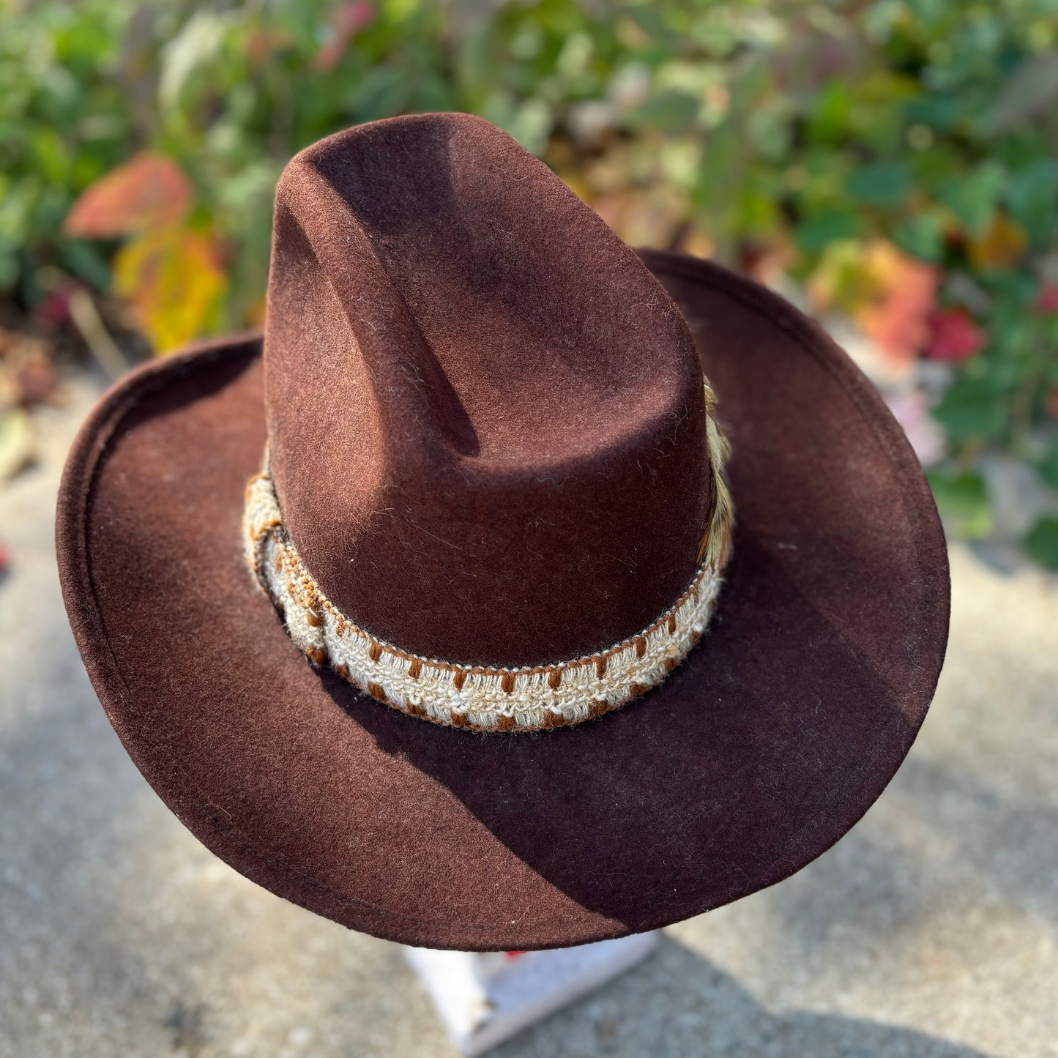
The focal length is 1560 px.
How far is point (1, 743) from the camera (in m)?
0.890
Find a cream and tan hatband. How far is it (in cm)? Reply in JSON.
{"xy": [485, 682], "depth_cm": 53.5}
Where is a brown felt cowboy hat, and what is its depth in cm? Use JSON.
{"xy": [503, 565], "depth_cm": 50.9}
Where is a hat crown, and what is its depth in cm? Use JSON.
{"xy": [476, 398], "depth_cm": 52.2}
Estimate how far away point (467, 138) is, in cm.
55.4
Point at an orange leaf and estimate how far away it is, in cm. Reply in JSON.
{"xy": [131, 199], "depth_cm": 100.3}
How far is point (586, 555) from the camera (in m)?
0.513
